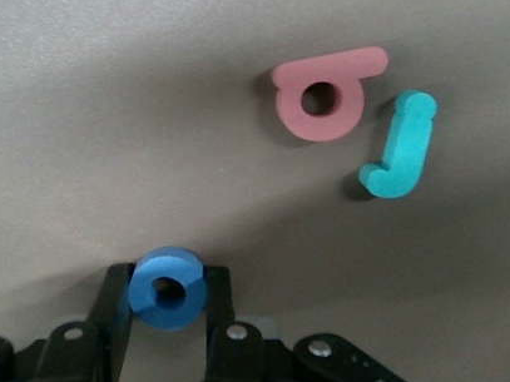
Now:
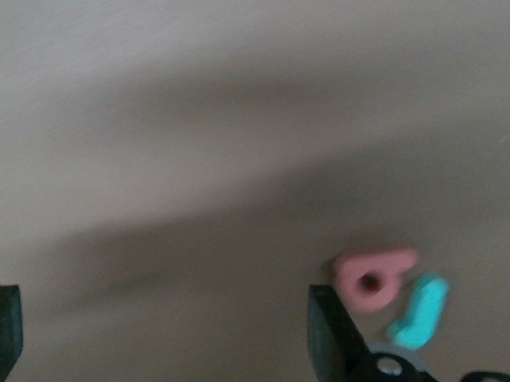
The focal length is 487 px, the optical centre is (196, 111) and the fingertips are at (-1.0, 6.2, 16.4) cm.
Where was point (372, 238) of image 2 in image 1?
[325, 33]
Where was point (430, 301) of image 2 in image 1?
[412, 126]
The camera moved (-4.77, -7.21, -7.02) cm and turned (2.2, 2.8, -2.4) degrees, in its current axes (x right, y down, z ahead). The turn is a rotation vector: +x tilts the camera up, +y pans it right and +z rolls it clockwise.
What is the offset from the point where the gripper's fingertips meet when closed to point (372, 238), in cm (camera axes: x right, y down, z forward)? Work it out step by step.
In image 1: (325, 33)
Lens distortion: small
Corrected for the turn = (325, 33) rotated by (-2.2, -2.8, 2.4) degrees = (302, 58)
Parallax in y = 58 - 238 = -180 px
Pixels from centre = 58 - 111 = -53 px
Depth = (focal length · move down - pixels from centre · move ahead) / parallax = (487 · (-7.21) - (-53) · (-7.02)) / (-180) = (-3511.27 - 372.06) / (-180) = -3883.33 / (-180) = 21.6 cm
Right of the camera = (x - centre x) · depth / focal length = (372 - 196) · 21.6 / 487 = 7.8 cm
Down from the camera = (y - centre y) · depth / focal length = (238 - 111) · 21.6 / 487 = 5.6 cm
From the fingertips = (right, down, depth) - fingertips = (7.8, 5.6, 21.6) - (-1.0, 6.2, 16.4) = (8.8, -0.6, 5.2) cm
Between the fingers? no
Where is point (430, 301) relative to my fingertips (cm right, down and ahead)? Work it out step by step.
In image 1: (412, 126)
Lens distortion: small
Corrected for the turn = (412, 126) rotated by (-2.2, -2.8, 2.4) degrees = (383, 153)
Parallax in y = 153 - 301 = -148 px
Pixels from centre = 153 - 111 = 42 px
Depth = (focal length · move down - pixels from centre · move ahead) / parallax = (487 · (-7.21) - 42 · (-7.02)) / (-148) = (-3511.27 - (-294.84)) / (-148) = -3216.43 / (-148) = 21.7 cm
Right of the camera ≈ 10.6 cm
Down from the camera ≈ 8.6 cm
From the fingertips = (right, down, depth) - fingertips = (10.6, 8.6, 21.7) - (-1.0, 6.2, 16.4) = (11.6, 2.4, 5.3) cm
Between the fingers? no
